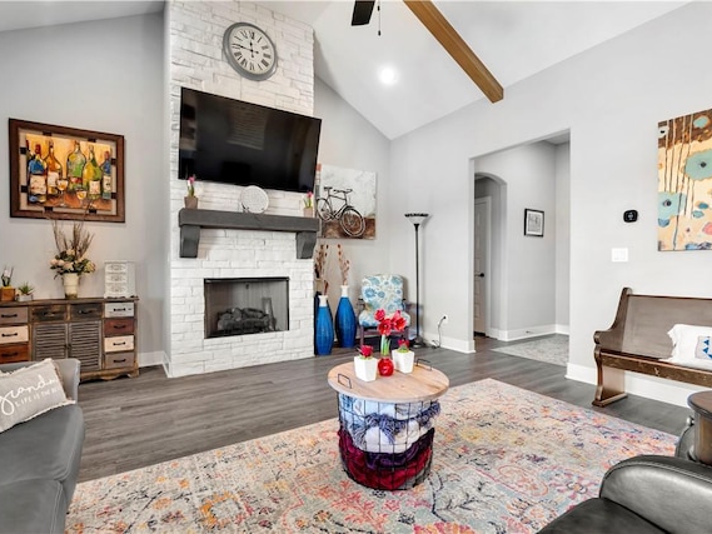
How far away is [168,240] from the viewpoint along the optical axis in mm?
3732

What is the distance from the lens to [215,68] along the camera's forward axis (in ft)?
12.5

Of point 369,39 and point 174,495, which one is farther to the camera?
point 369,39

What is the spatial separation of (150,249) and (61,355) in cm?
131

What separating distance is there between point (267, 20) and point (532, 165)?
4348 mm

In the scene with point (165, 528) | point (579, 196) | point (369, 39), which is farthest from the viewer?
point (369, 39)

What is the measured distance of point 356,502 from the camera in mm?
1709

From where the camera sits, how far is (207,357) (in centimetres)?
377

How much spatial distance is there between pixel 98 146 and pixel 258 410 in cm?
317

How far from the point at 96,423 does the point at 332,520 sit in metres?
1.95

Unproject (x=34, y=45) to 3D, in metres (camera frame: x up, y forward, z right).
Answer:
(2.14, 3.45, -3.10)

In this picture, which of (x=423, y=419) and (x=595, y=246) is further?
(x=595, y=246)

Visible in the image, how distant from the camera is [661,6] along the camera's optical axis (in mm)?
2985

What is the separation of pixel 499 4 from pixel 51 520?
14.9ft

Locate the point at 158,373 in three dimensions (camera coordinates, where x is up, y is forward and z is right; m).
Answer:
(-1.09, 3.71, -2.03)

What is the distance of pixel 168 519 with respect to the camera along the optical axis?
1.57m

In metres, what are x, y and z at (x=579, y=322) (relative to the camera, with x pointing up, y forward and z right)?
(-0.53, 3.61, 2.15)

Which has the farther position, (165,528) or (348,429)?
(348,429)

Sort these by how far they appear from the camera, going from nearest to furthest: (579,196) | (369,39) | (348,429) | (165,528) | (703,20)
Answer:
(165,528) < (348,429) < (703,20) < (579,196) < (369,39)

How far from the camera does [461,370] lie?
152 inches

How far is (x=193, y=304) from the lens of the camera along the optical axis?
3.70m

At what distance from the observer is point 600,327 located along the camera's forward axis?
348 cm

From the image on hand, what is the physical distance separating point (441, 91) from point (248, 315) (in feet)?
11.8
